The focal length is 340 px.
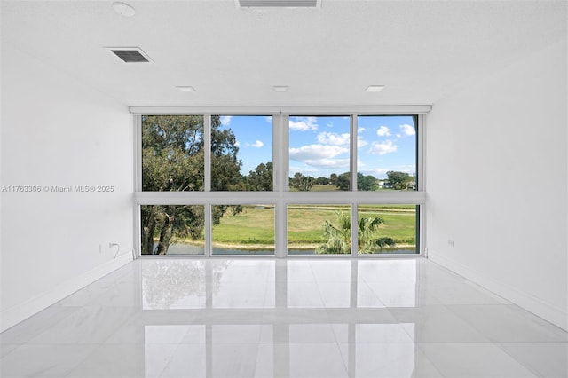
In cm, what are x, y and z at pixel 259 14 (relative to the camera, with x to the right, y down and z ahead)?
(-20, -141, 271)

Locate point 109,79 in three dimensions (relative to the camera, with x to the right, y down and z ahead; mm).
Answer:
(-2257, -1418, 4340)

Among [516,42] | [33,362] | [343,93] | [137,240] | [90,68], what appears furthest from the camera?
[137,240]

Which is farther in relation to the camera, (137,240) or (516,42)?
(137,240)

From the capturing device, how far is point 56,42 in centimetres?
320

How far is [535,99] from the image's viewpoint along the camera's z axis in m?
3.50

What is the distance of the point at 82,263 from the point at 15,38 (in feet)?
8.93

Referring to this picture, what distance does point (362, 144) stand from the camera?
627cm

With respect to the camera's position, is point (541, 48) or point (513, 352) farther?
point (541, 48)

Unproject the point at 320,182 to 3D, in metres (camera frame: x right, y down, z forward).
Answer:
(0.68, -0.12, 6.23)

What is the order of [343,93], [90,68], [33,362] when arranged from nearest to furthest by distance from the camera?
1. [33,362]
2. [90,68]
3. [343,93]

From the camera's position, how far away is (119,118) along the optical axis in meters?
5.57

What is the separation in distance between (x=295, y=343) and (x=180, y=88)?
3.66m

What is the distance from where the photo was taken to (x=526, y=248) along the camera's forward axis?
3.62 m

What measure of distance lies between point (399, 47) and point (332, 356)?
2915mm

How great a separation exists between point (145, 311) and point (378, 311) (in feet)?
8.14

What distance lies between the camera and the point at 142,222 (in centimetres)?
626

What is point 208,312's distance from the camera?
353 cm

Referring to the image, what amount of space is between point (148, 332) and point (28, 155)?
7.35ft

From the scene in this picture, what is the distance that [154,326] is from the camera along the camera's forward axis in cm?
319

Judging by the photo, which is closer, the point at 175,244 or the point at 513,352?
the point at 513,352

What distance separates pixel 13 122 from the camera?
332 centimetres

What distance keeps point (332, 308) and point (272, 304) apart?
0.67m
